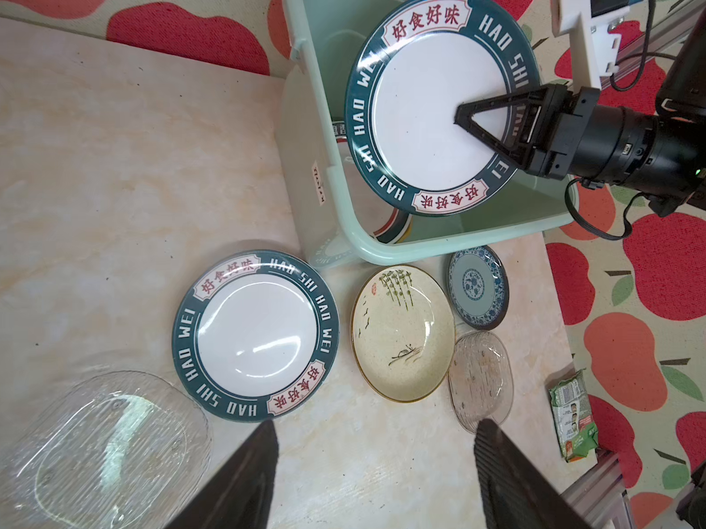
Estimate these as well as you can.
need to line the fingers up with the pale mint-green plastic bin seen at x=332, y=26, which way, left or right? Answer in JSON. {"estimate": "left"}
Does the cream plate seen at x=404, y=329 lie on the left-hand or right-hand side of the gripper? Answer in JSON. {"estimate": "right"}
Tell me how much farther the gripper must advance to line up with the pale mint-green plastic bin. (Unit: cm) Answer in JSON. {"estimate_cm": 31.3}
